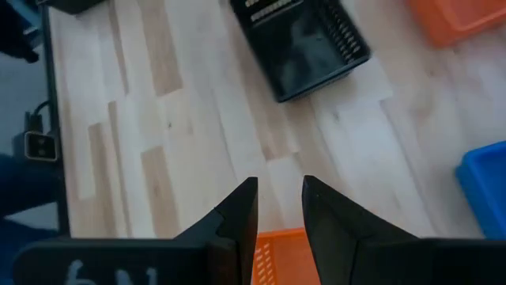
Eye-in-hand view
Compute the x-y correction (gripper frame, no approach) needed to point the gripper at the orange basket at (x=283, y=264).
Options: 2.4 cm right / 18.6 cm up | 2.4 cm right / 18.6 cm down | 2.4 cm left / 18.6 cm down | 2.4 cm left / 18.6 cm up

2.4 cm right / 18.6 cm down

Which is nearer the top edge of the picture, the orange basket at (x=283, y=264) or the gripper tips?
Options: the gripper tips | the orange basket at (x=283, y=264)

the gripper tips

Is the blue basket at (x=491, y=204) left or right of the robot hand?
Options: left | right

right

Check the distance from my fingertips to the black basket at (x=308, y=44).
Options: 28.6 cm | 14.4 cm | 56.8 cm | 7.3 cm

28.6 cm

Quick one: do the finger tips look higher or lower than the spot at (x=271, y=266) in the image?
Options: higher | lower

higher

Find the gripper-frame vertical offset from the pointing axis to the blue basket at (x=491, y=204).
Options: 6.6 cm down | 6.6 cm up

6.6 cm down

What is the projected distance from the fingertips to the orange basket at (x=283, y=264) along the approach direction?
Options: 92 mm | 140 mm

140 mm

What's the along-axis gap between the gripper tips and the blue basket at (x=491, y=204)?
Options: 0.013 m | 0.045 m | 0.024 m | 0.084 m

0.084 m

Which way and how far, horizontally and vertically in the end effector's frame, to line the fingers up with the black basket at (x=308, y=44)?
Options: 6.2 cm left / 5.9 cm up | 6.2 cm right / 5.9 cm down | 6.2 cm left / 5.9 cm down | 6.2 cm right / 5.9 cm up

6.2 cm right / 5.9 cm up

